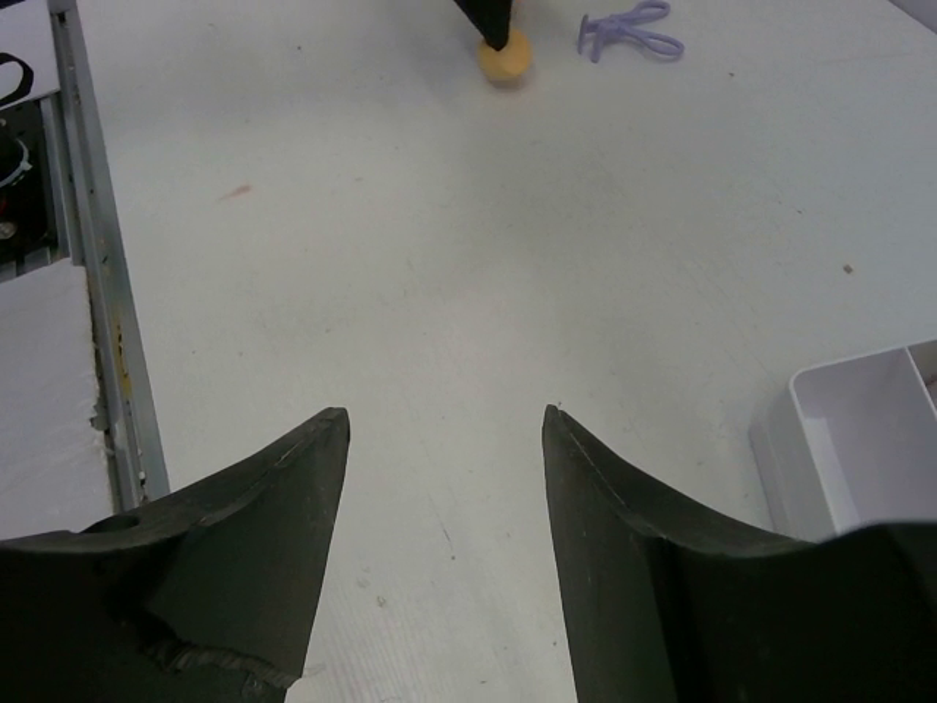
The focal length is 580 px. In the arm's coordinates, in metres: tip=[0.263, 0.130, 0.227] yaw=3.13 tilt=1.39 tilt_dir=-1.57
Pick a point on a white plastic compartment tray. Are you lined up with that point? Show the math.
White plastic compartment tray: pixel (844, 445)
Spot straight below the gripper: (489, 561)
Gap right in the image: about 0.207 m
Gap up in the image: about 0.057 m
Image right, in the arm's axes = (cos(yaw), sin(yaw)) = (cos(3.13), sin(3.13)) = (-1.000, 0.012)
Image up, in the arm's axes = (-sin(yaw), cos(yaw)) = (-0.012, -1.000)
Move = gap right * image right + gap up * image up = 0.207 * (-1.000, 0.012) + 0.057 * (-0.012, -1.000) = (-0.208, -0.055) m
New position = tip + move = (0.263, 0.130) + (-0.208, -0.055) = (0.055, 0.075) m
Distance to move = sqrt((-0.208)^2 + (-0.055)^2) = 0.215 m
Lined up (within 0.02 m)? 0.215 >= 0.02, so no
